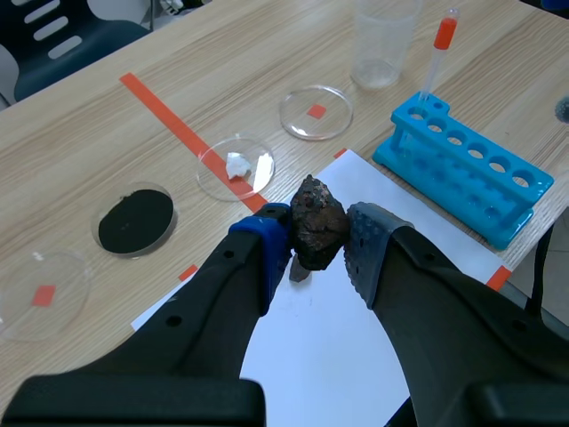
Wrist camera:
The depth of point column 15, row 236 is 37.3 centimetres.
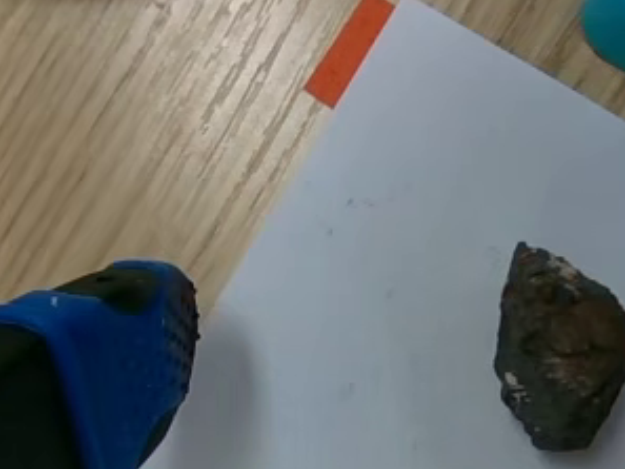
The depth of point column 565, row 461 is 11.6 centimetres.
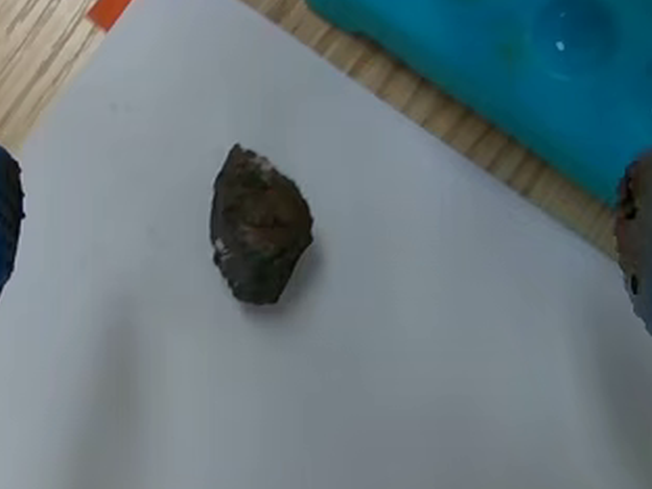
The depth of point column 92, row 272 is 15.7 centimetres.
